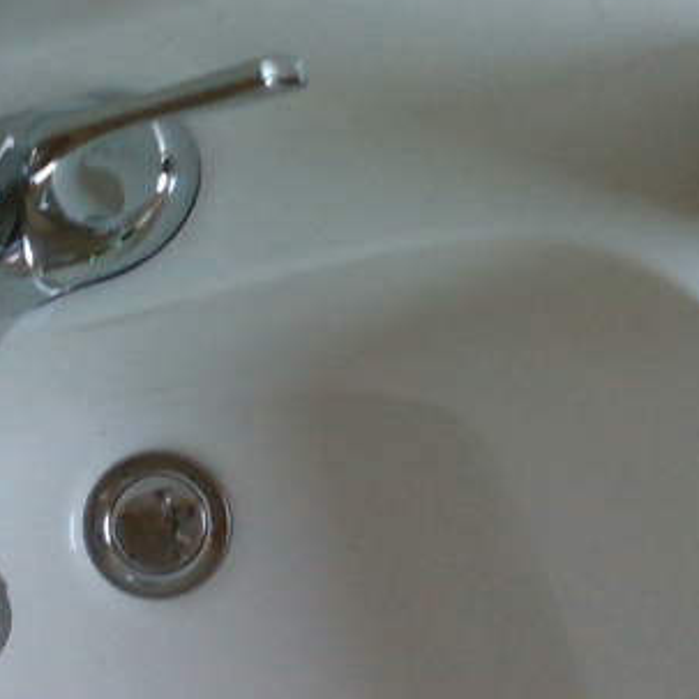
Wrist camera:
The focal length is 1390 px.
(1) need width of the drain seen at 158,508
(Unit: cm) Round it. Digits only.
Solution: 4
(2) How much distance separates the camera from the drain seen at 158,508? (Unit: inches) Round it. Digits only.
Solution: 15
